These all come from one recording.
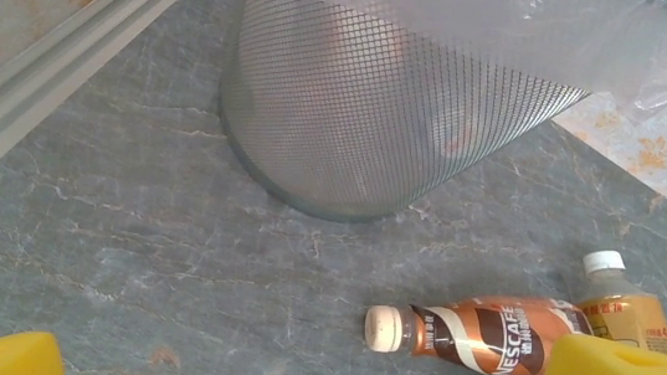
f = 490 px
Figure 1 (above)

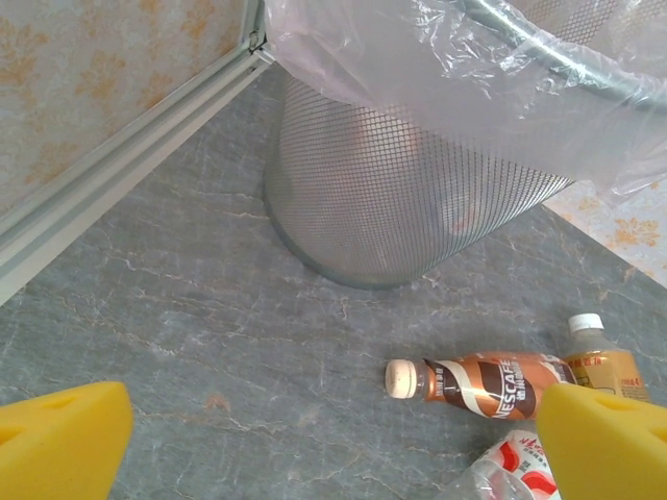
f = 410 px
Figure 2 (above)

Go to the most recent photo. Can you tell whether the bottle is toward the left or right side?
Right.

